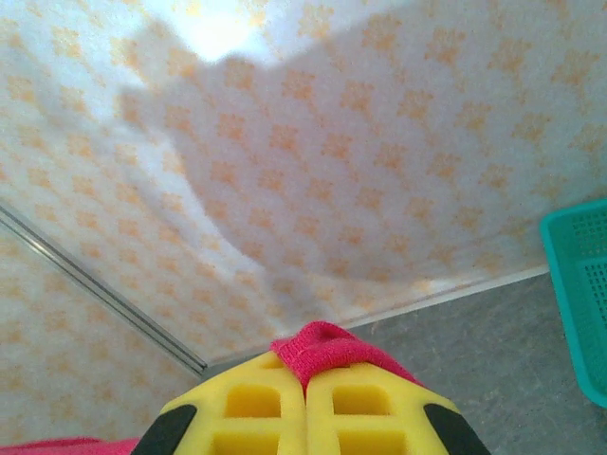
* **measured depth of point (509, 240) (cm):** 71.1
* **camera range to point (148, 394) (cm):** 95.7
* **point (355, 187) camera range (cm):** 68.4
